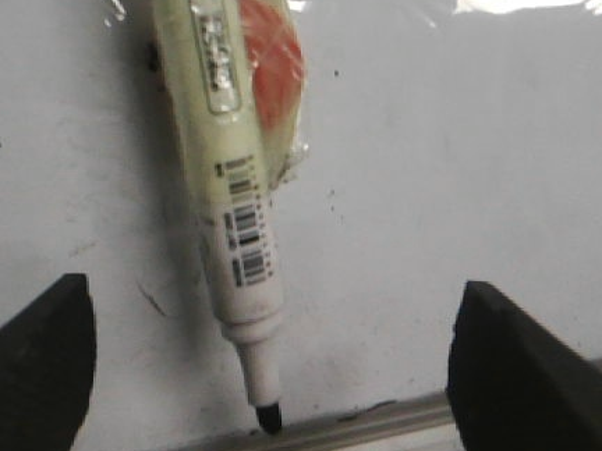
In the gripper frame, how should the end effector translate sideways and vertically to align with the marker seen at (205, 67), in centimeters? It's 1.2 cm to the left and 4.0 cm up in the gripper's frame.
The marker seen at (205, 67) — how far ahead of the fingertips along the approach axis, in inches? 0.7 in along the approach axis.
